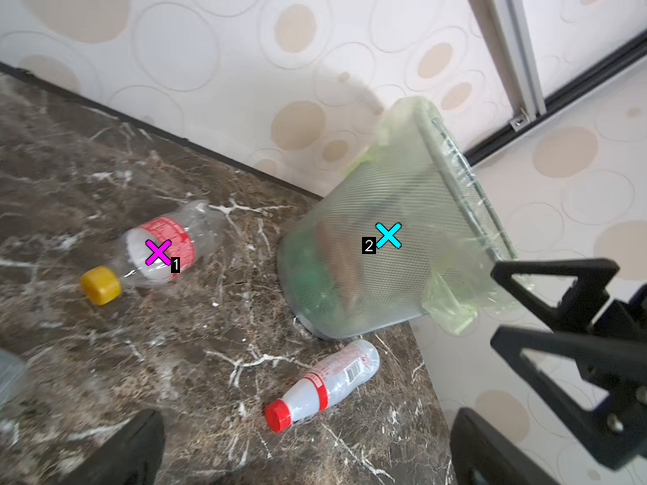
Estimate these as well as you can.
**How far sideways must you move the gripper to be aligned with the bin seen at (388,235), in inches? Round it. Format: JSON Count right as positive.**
{"right_in": 4}

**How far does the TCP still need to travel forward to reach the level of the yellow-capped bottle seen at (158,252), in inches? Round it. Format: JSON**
{"answer_in": 8}

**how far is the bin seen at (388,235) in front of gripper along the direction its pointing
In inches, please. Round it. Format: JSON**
{"answer_in": 10}

